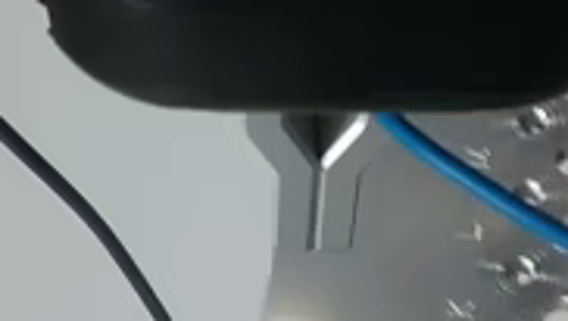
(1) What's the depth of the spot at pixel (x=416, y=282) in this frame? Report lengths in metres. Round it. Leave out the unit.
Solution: 0.24
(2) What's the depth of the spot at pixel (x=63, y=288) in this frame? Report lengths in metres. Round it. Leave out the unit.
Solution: 0.51
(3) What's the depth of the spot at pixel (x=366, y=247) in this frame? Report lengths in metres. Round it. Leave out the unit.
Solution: 0.24
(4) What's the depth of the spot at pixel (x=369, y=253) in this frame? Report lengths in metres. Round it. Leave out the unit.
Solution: 0.24
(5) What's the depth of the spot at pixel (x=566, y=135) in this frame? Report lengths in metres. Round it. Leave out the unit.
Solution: 0.24
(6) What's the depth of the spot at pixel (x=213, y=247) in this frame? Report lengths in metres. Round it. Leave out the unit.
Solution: 0.49
